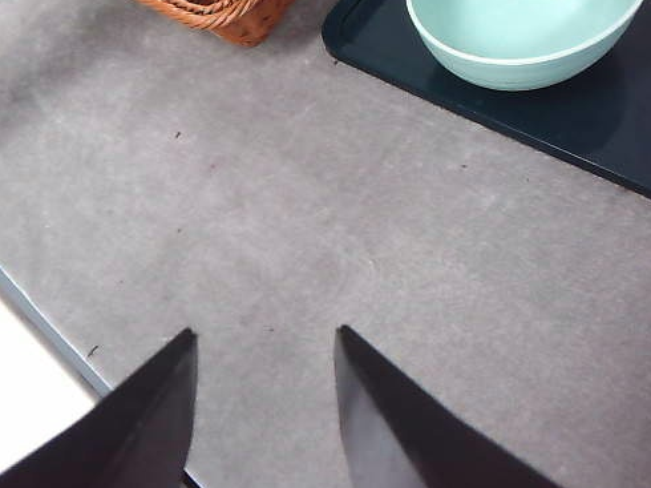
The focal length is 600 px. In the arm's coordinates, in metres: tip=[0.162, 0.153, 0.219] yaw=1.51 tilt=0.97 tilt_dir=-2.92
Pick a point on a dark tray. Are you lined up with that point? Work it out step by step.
Dark tray: pixel (607, 120)
Going straight down, the gripper lands at: (422, 474)
Gap right in the picture: about 0.121 m
Gap up in the picture: about 0.170 m
Picture right, in the arm's axes = (cos(yaw), sin(yaw)) = (cos(1.51), sin(1.51)) = (0.061, 0.998)
Picture up, in the arm's axes = (-sin(yaw), cos(yaw)) = (-0.998, 0.061)
Move = gap right * picture right + gap up * picture up = 0.121 * (0.061, 0.998) + 0.170 * (-0.998, 0.061) = (-0.162, 0.131) m
New position = tip + move = (0.162, 0.153) + (-0.162, 0.131) = (0.000, 0.284) m
Distance to move = sqrt((-0.162)^2 + 0.131^2) = 0.208 m
Lined up (within 0.02 m)? 0.208 >= 0.02, so no
